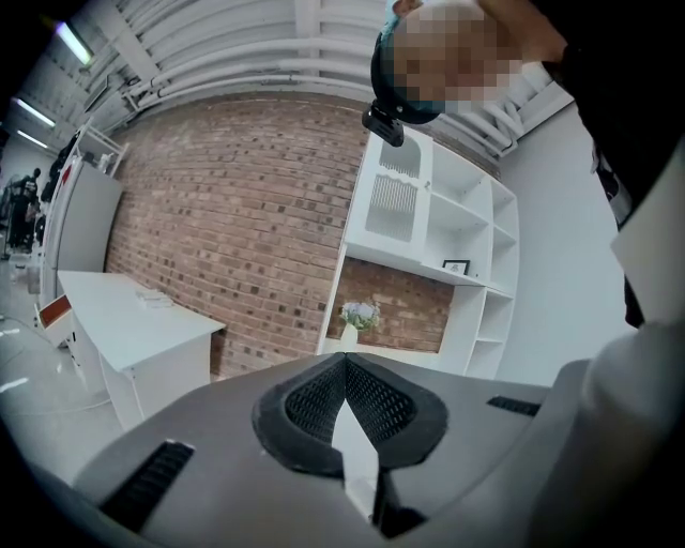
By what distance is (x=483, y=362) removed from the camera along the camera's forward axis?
2.339ft

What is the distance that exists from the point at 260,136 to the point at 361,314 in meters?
1.281

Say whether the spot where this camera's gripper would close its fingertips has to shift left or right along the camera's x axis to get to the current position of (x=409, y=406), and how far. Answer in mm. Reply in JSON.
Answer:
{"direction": "right", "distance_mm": 20}

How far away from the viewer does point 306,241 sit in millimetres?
847

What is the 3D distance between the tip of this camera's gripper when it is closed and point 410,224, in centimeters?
57.5

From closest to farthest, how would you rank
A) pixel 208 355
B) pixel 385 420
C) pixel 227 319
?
1. pixel 385 420
2. pixel 208 355
3. pixel 227 319

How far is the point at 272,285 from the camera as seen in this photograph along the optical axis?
81.9 cm

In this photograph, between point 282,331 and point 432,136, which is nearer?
point 282,331

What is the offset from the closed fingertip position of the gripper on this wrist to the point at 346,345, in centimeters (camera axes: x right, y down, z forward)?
(0.3, 25.9, 54.0)

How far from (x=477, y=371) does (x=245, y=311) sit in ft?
4.632

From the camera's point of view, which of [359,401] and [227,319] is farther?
[227,319]

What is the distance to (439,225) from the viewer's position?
0.853 m

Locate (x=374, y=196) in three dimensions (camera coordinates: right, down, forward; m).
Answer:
(0.113, -0.281, 0.564)

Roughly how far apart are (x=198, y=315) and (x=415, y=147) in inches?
56.47

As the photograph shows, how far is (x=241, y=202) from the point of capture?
0.813 meters

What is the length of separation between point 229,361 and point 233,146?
1.400 meters

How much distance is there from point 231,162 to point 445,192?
140.5 centimetres

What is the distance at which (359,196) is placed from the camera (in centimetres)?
55.3

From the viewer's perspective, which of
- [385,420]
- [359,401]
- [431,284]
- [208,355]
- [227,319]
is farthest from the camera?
[431,284]

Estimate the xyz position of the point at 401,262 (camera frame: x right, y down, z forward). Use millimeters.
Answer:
(248, -38, 663)

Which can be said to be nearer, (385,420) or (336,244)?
(385,420)

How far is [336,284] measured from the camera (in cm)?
55.3

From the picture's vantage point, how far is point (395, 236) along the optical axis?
565 mm

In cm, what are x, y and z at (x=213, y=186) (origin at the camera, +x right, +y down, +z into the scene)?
(-82.8, -54.2, 79.3)

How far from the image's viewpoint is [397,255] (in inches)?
22.01

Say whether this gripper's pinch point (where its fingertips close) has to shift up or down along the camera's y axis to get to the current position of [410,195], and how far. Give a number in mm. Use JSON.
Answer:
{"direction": "up", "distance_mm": 358}

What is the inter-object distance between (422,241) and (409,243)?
0.057 m
